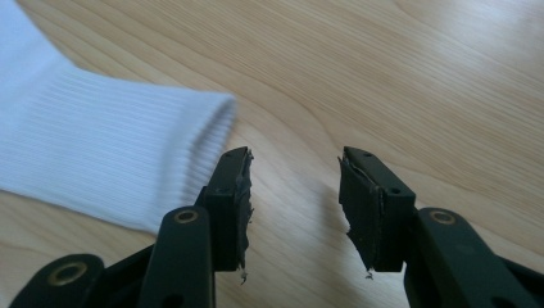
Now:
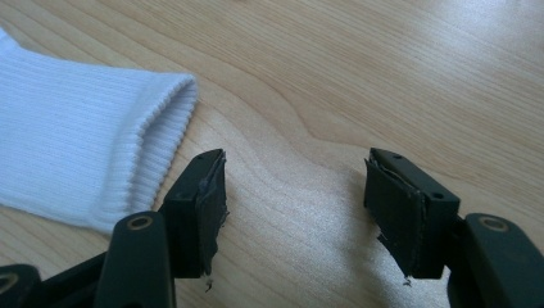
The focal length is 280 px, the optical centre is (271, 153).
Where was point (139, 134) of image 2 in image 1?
[189, 148]
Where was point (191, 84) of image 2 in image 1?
[231, 102]
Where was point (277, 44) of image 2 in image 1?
[305, 63]
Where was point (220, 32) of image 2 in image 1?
[251, 52]
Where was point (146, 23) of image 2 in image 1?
[184, 43]
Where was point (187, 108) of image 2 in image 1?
[227, 124]
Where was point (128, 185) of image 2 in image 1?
[179, 194]
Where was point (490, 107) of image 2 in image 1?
[503, 124]
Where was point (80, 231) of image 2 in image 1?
[135, 233]
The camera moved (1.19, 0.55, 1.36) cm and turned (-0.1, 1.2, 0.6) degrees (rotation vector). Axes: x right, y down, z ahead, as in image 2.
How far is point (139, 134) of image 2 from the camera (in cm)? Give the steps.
Match in image 1: (189, 148)
Lens distortion: small
Corrected for the turn = (189, 148) rotated by (0.1, -1.2, -0.6) degrees = (183, 148)
Parallax in x = 183 − 139 = 44 px
Pixels from centre = 183 − 271 = -88 px
Depth = (focal length × move right − pixels from centre × move ahead) ÷ parallax = (280 × 1.19 − (-88) × 1.36) ÷ 44 = (333.2 − (-119.68)) ÷ 44 = 452.88 ÷ 44 = 10.3 cm
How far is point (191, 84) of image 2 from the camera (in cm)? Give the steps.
Match in image 1: (231, 102)
Lens distortion: small
Corrected for the turn = (231, 102) rotated by (0.1, -1.2, -0.6) degrees = (224, 102)
Parallax in x = 224 − 191 = 33 px
Pixels from centre = 224 − 271 = -47 px
Depth = (focal length × move right − pixels from centre × move ahead) ÷ parallax = (280 × 1.19 − (-47) × 1.36) ÷ 33 = (333.2 − (-63.92)) ÷ 33 = 397.12 ÷ 33 = 12.0 cm
